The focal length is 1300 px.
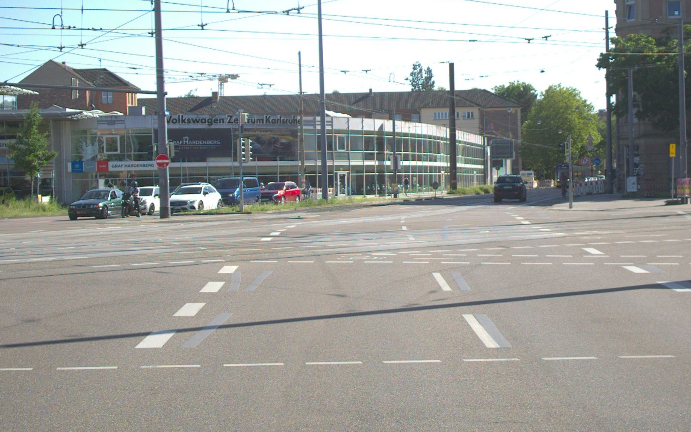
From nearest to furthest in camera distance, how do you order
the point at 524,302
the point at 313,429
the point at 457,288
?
the point at 313,429 < the point at 524,302 < the point at 457,288

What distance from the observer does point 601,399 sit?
9.50m

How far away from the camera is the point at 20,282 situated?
1952 cm

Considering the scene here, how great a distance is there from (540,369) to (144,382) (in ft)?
10.9

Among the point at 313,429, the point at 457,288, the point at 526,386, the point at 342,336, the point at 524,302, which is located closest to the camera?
the point at 313,429

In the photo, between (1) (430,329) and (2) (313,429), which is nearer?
(2) (313,429)

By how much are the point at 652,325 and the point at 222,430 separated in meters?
7.50

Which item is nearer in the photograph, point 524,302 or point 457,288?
point 524,302

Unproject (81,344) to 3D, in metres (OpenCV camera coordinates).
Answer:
(-2.61, 1.25, 12.77)

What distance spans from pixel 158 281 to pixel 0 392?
9.66 meters

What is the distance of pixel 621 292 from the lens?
18.4 meters

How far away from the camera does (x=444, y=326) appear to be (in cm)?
1420

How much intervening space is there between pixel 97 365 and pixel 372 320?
436 centimetres

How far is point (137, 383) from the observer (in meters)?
10.2

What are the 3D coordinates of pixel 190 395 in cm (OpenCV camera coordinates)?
(-114, 131, 955)

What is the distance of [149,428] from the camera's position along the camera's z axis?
823 cm

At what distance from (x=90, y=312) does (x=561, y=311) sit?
225 inches

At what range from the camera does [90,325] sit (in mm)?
14382

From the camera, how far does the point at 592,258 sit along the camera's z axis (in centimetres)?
2415

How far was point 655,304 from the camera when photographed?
16499 mm

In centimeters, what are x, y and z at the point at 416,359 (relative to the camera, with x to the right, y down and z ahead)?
(63, 127, 1155)

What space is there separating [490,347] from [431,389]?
2.59 metres

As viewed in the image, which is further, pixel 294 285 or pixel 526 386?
pixel 294 285
